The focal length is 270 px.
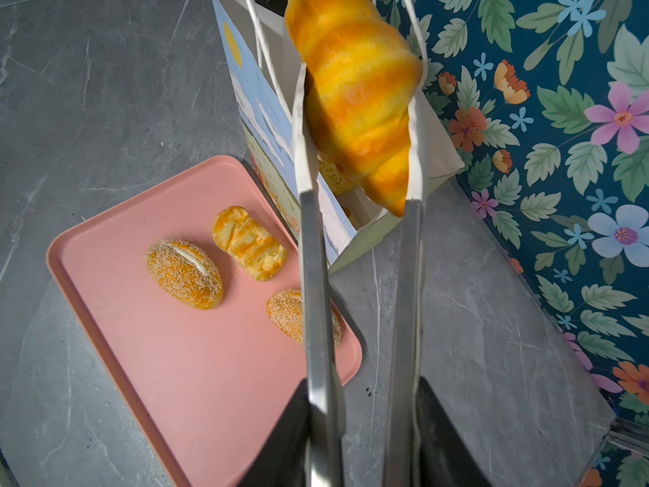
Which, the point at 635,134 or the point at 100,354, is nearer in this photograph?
the point at 635,134

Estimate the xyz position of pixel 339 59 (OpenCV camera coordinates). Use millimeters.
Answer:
(6, -67, 105)

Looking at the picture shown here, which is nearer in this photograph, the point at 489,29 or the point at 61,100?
the point at 489,29

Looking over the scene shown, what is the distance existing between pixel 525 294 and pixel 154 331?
0.607m

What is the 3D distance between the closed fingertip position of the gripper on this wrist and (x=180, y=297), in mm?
342

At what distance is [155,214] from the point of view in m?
0.440

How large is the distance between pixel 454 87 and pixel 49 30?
2.159 ft

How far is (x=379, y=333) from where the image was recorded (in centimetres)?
43.5

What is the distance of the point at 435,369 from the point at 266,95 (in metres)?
0.432

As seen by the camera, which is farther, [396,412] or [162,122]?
[162,122]

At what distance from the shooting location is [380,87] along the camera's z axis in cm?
10.2

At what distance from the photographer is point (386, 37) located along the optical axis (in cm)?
10.5

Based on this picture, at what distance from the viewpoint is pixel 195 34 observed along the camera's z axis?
0.520 metres

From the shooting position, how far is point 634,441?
427mm

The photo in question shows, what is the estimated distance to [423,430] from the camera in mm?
68

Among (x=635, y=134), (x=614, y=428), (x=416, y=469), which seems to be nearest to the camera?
(x=416, y=469)

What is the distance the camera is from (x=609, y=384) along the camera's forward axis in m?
0.446

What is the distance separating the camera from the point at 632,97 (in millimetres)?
253

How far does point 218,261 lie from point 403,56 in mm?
390

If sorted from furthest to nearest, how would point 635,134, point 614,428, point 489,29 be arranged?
1. point 614,428
2. point 489,29
3. point 635,134

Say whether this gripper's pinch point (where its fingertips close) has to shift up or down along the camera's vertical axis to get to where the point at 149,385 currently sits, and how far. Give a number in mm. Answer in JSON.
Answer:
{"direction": "down", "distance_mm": 123}

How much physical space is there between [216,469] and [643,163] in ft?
2.060

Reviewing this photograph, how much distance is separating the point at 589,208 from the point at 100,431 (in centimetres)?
69.6

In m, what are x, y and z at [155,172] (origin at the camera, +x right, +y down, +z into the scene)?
(-0.254, -0.103, 0.457)

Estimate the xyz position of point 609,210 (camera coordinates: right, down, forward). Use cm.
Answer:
(38.5, -4.2, 32.0)

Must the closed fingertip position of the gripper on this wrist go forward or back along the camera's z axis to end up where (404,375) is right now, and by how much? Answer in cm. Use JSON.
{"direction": "back", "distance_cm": 2.4}

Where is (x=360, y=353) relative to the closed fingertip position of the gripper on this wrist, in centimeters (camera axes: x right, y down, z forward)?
(4.5, 10.6, 31.7)
